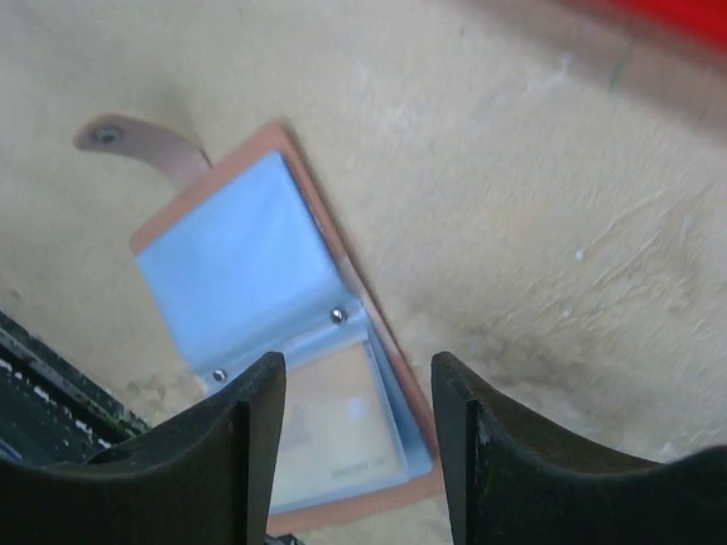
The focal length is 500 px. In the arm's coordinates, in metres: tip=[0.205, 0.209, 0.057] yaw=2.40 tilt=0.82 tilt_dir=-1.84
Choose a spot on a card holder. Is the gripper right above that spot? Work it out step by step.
Card holder: at (245, 265)
Where the gripper would land: (409, 331)
Error right in the image: about -0.068 m
Error up in the image: about 0.023 m
Image right, in the arm's axes = (cos(yaw), sin(yaw)) = (cos(2.40), sin(2.40)) = (-0.737, 0.675)
Image up, in the arm's axes = (-sin(yaw), cos(yaw)) = (-0.675, -0.737)
Move = error right * image right + error up * image up = -0.068 * (-0.737, 0.675) + 0.023 * (-0.675, -0.737) = (0.035, -0.063) m
Goal = tip + move = (0.205, 0.209) + (0.035, -0.063) = (0.240, 0.146) m
Distance to move = sqrt(0.035^2 + (-0.063)^2) = 0.072 m
Lined up (within 0.02 m)? 0.072 >= 0.02, so no
